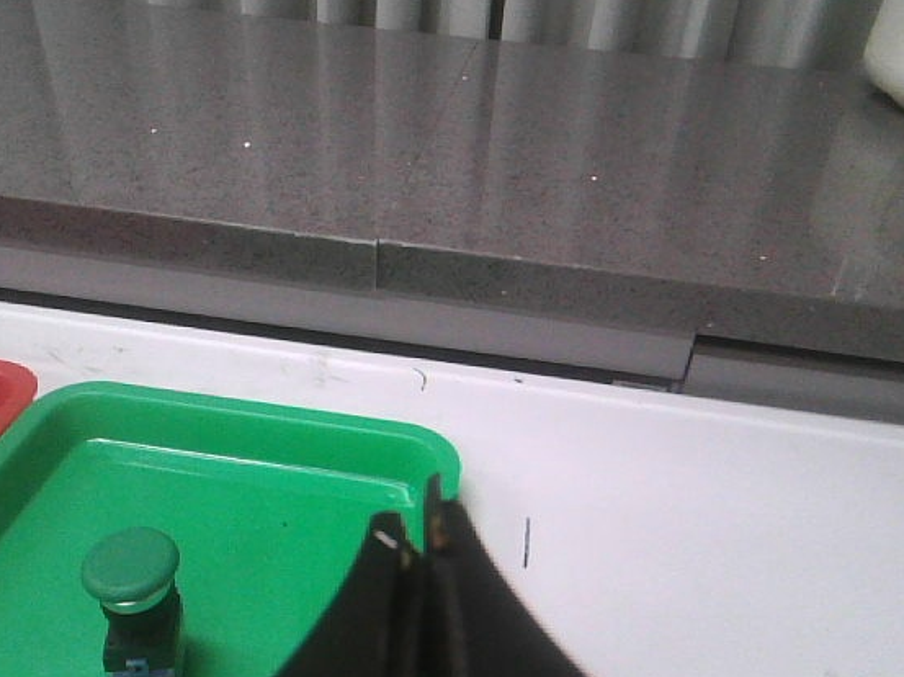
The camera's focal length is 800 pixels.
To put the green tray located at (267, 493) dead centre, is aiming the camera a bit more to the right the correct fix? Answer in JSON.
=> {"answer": "no"}
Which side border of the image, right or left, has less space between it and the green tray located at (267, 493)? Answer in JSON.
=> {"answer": "left"}
